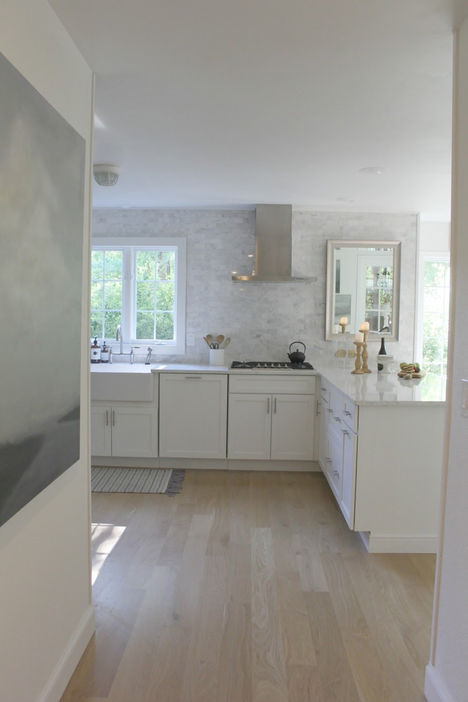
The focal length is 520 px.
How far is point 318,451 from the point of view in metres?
4.40

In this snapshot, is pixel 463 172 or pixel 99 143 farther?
pixel 99 143

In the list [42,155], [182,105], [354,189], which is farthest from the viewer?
[354,189]

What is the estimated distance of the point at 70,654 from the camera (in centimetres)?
192

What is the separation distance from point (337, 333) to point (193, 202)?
1.81 m

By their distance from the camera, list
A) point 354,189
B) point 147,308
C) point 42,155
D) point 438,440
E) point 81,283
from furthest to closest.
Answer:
point 147,308
point 354,189
point 438,440
point 81,283
point 42,155

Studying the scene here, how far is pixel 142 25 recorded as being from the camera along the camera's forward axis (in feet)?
5.79

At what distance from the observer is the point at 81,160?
195cm

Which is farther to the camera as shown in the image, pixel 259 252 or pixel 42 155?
pixel 259 252

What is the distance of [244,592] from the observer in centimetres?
255

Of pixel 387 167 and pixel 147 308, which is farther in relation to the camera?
pixel 147 308

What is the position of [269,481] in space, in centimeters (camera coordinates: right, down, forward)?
(29, 108, 425)

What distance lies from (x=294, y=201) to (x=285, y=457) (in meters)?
2.25

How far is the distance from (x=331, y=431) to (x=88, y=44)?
285cm

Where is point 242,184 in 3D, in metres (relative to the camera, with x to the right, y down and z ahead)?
(0.06, -1.28, 3.98)

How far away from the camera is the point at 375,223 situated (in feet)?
16.3

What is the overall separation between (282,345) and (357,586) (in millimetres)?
2665

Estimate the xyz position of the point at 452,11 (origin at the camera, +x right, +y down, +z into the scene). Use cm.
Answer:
(70, -109, 167)

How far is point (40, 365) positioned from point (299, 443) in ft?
10.4

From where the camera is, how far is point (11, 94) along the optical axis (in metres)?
1.33

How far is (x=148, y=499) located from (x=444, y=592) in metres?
2.44

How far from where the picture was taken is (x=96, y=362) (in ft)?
16.0

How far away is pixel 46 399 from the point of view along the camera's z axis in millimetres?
1641
